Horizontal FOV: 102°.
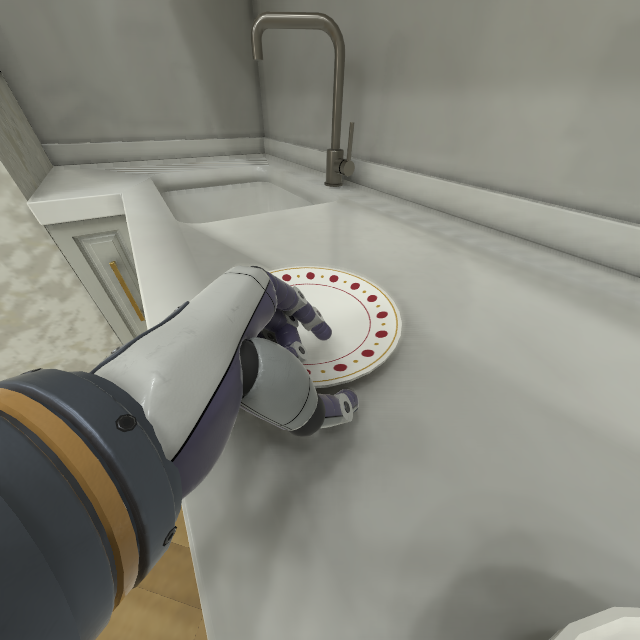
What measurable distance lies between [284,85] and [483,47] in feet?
2.39

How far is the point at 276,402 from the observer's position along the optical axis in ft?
0.33

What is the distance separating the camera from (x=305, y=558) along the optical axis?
5.07 inches

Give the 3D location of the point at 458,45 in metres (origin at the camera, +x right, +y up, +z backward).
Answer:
(0.241, 0.478, -0.449)

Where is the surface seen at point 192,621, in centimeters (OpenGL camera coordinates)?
(-35.0, -82.7, -70.7)

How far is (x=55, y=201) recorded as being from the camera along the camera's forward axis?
0.58 metres

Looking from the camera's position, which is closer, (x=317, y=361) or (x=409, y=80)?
(x=317, y=361)

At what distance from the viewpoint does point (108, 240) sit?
0.68m

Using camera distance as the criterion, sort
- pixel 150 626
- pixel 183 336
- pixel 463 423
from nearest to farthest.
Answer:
pixel 183 336 → pixel 463 423 → pixel 150 626

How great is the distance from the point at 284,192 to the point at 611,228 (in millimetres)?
811

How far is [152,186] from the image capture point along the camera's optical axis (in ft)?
2.23

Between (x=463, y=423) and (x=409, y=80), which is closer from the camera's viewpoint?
(x=463, y=423)

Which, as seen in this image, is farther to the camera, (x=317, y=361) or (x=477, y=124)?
(x=477, y=124)

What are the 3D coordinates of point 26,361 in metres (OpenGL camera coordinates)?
(-0.840, -0.119, -0.738)

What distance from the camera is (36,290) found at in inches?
26.15

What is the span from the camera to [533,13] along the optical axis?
365 millimetres

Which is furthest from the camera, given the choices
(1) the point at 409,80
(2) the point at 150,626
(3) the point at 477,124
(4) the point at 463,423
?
(2) the point at 150,626

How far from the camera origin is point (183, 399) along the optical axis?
0.07 meters

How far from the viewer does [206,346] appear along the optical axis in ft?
0.27

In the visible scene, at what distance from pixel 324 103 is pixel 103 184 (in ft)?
2.17

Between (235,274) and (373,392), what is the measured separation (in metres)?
0.14

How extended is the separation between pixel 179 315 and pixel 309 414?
0.07 m

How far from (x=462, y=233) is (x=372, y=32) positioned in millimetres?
512
